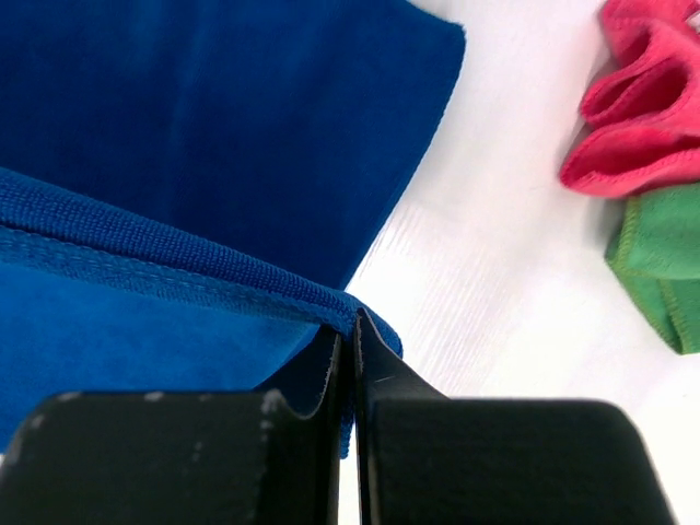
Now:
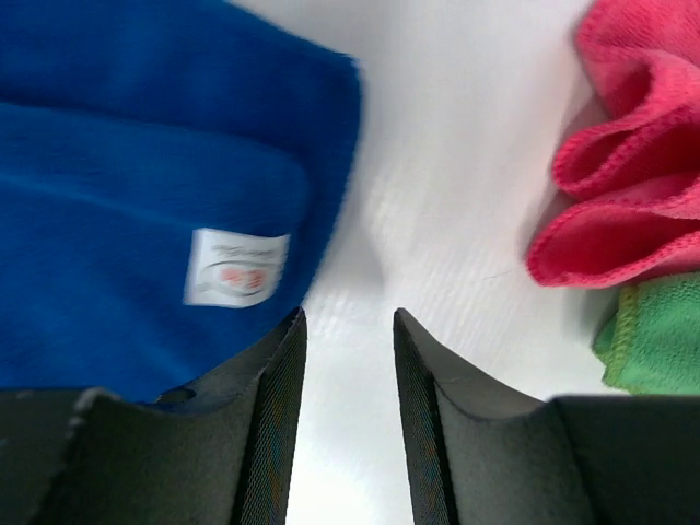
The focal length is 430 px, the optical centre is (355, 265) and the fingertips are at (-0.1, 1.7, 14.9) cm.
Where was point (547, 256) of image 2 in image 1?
[575, 171]
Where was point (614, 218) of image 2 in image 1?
[625, 136]
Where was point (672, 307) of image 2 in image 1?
[664, 205]
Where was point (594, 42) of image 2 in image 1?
[613, 16]
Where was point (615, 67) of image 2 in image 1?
[626, 33]
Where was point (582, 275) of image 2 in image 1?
[601, 174]
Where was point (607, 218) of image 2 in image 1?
[620, 136]
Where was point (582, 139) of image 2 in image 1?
[602, 84]
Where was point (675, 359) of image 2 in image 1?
[666, 242]
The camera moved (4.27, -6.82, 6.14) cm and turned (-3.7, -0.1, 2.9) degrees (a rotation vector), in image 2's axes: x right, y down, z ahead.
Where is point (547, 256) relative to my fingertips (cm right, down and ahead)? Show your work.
Match in image 1: (575, 171)
Lens distortion: small
Corrected for the turn = (575, 171) rotated by (3.7, 0.1, -2.9) degrees = (574, 130)
Shift in y = 130 - 256 = -126 px
Pixels from centre = 130 - 265 = -135 px
Depth = (focal length * move down - pixels from centre * move ahead) / shift = (430 * (-6.82) - (-135) * 6.14) / (-126) = (-2932.6 - (-828.9)) / (-126) = -2103.7 / (-126) = 16.7 cm
Right of the camera = (x - centre x) * depth / focal length = (547 - 355) * 16.7 / 430 = 7.5 cm
Down from the camera = (y - centre y) * depth / focal length = (256 - 265) * 16.7 / 430 = -0.3 cm
From the fingertips = (right, down, depth) - fingertips = (7.5, -0.3, 16.7) - (-0.1, 1.7, 14.9) = (7.6, -2.0, 1.8) cm
Would the fingertips close on that exact spot? no
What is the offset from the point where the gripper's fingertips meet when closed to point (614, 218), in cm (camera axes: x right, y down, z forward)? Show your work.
Match in image 1: (625, 136)
Lens distortion: small
Corrected for the turn = (625, 136) rotated by (3.7, 0.1, -2.9) degrees = (625, 91)
Shift in y = 91 - 218 = -127 px
Pixels from centre = 91 - 265 = -174 px
Depth = (focal length * move down - pixels from centre * move ahead) / shift = (430 * (-6.82) - (-174) * 6.14) / (-127) = (-2932.6 - (-1068.36)) / (-127) = -1864.24 / (-127) = 14.7 cm
Right of the camera = (x - centre x) * depth / focal length = (614 - 355) * 14.7 / 430 = 8.9 cm
Down from the camera = (y - centre y) * depth / focal length = (218 - 265) * 14.7 / 430 = -1.6 cm
From the fingertips = (right, down, depth) - fingertips = (8.9, -1.6, 14.7) - (-0.1, 1.7, 14.9) = (9.0, -3.3, -0.2) cm
Would the fingertips close on that exact spot? no
